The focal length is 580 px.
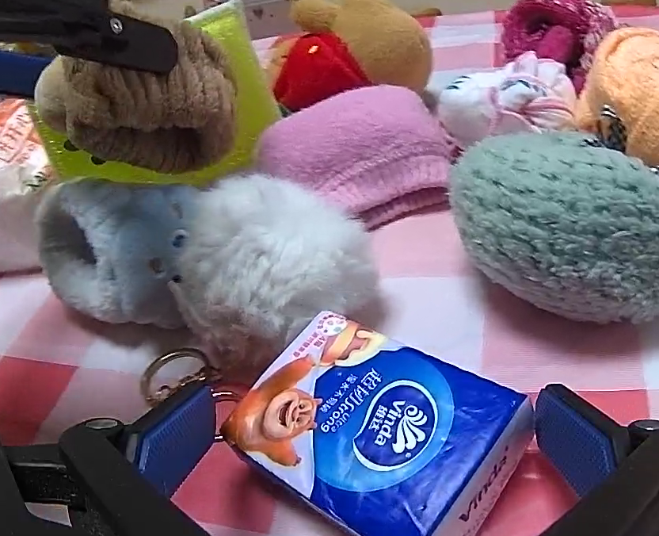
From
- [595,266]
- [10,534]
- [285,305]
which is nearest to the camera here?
[10,534]

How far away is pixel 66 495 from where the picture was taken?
0.286 feet

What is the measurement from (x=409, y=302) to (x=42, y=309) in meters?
0.20

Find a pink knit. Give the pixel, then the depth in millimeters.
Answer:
(363, 145), 277 millimeters

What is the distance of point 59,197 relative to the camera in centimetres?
25.4

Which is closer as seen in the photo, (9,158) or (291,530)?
(291,530)

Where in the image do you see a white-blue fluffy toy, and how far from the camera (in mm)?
(205, 256), 210 mm

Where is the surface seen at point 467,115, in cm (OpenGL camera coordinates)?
(6.6, 7.4, -27.3)

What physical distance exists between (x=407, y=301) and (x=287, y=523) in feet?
0.35

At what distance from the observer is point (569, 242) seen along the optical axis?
0.539ft

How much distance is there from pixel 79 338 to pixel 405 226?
0.17 metres

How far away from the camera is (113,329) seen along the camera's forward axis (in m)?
0.27

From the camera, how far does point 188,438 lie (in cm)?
11.6

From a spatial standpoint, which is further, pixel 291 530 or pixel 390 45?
pixel 390 45

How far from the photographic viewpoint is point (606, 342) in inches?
7.66

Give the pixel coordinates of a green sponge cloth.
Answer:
(253, 94)

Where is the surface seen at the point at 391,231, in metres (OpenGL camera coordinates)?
(0.029, 0.017, -0.278)

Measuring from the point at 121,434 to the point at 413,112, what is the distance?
221 millimetres

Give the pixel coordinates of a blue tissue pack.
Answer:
(387,446)

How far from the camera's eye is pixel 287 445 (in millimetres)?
153

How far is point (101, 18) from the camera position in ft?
0.50
